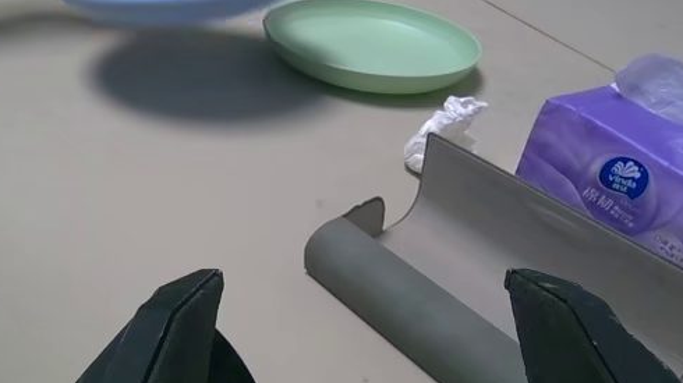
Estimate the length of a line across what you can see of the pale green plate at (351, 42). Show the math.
Actual size ≈ 18.6 cm
Endpoints: (265, 28), (476, 64)
Size in pixels = √((476 - 265)² + (64 - 28)²) = 214 px
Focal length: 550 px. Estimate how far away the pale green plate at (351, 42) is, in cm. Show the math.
Depth = focal length × actual size / size in pixels = 550 × 18.6 / 214 = 47.8 cm
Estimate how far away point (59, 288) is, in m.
0.239
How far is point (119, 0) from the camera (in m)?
0.325
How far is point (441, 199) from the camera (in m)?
0.292
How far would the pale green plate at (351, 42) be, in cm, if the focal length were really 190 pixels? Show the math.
Depth = focal length × actual size / size in pixels = 190 × 18.6 / 214 = 16.5 cm
